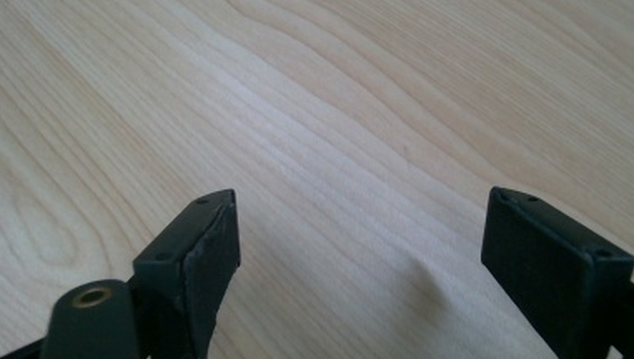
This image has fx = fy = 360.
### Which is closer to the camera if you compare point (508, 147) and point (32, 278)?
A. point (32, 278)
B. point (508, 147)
A

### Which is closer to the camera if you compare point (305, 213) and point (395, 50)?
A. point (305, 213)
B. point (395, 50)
A

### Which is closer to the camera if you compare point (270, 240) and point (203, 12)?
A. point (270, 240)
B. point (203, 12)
A

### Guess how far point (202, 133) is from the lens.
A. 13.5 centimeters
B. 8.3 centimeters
A

